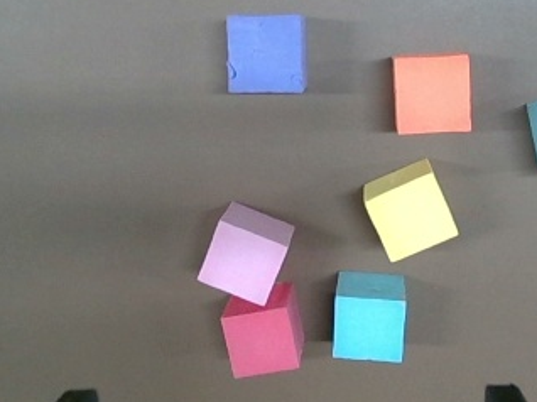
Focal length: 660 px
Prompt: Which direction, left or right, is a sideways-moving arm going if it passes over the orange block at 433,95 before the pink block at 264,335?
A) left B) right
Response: A

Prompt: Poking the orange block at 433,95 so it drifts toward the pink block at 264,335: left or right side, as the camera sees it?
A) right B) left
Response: A

